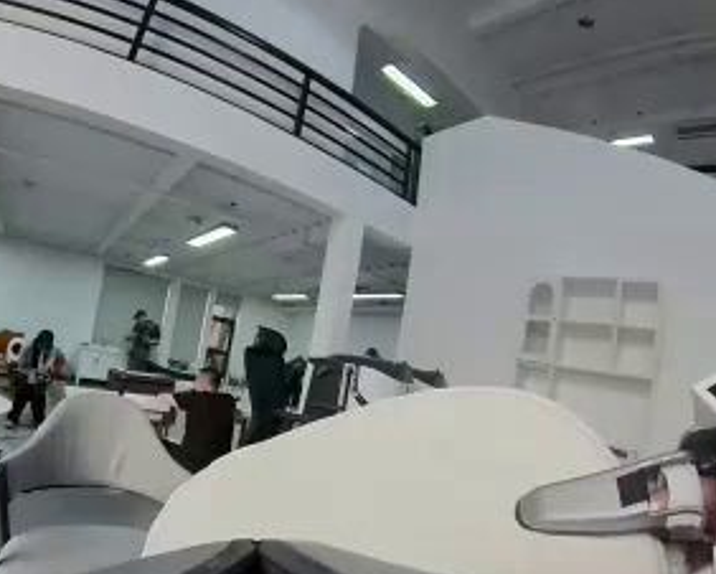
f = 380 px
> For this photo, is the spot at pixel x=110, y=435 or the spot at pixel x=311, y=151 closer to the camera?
The spot at pixel x=110, y=435
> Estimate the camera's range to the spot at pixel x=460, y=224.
3.88 m
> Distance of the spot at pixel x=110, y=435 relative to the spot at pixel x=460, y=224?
3.61 m
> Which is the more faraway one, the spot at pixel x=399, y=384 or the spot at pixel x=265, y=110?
The spot at pixel x=265, y=110
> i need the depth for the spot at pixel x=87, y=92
2.01 m
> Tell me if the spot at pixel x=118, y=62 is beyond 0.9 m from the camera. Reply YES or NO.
YES
